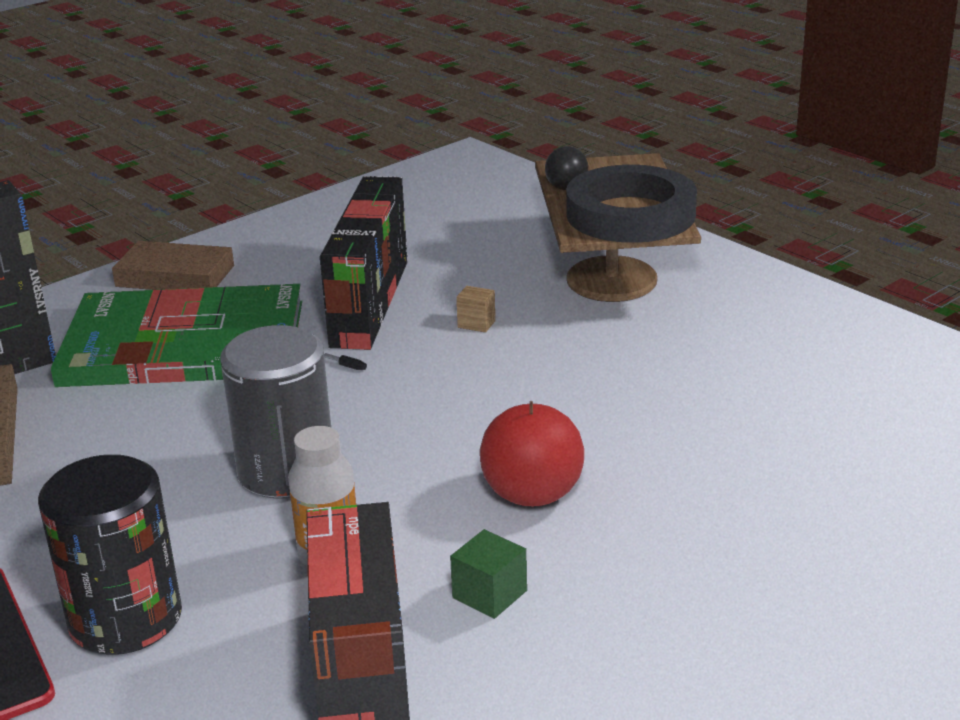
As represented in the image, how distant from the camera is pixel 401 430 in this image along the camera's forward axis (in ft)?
3.69

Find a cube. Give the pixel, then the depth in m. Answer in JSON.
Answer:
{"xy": [489, 573], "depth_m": 0.911}

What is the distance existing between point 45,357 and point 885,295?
2.42 metres

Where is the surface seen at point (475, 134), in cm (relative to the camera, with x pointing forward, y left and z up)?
(420.7, 1.3, 66.8)

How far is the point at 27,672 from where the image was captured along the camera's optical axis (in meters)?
0.89

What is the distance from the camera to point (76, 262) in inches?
139.68

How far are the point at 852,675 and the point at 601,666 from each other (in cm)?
15.3

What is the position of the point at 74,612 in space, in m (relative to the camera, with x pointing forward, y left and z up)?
(0.895, 0.256, -0.159)

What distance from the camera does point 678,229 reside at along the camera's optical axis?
3.979 feet

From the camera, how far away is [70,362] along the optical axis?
3.931 feet

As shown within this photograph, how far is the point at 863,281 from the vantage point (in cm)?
332.0

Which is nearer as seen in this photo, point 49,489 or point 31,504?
point 49,489

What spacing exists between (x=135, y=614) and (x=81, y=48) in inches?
177.49

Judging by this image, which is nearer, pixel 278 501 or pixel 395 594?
pixel 395 594

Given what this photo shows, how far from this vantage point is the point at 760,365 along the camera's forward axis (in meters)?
1.19

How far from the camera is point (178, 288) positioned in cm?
134.3

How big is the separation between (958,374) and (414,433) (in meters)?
0.45
